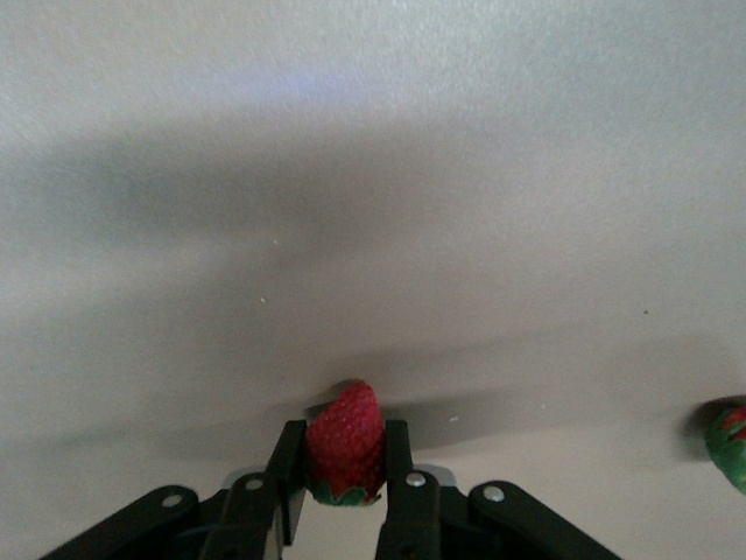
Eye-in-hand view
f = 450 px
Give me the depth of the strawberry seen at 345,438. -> ~14.0 cm
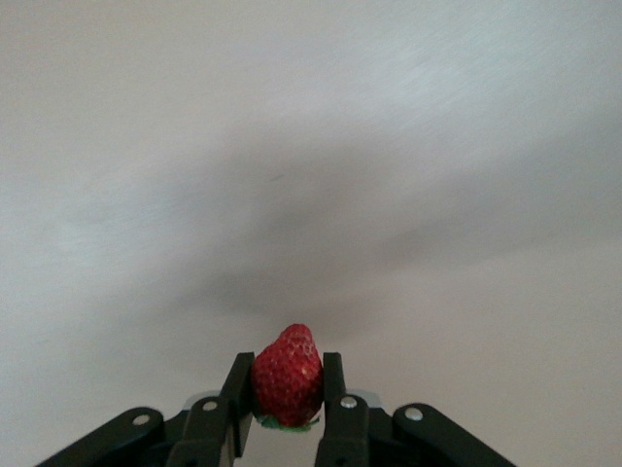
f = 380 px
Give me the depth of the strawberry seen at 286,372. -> ~13.8 cm
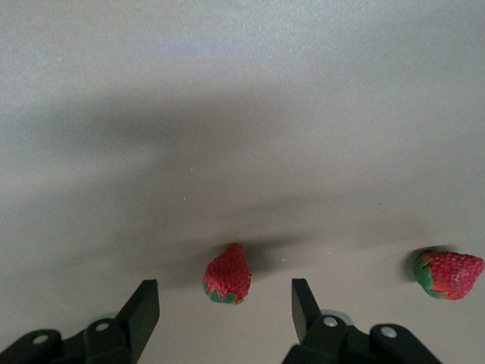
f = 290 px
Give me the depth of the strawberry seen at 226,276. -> ~17.6 cm
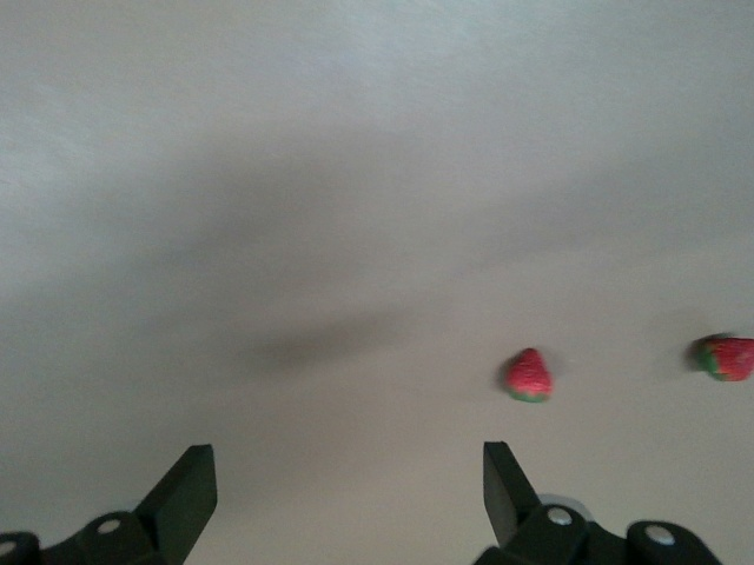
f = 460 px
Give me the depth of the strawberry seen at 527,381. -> ~31.4 cm
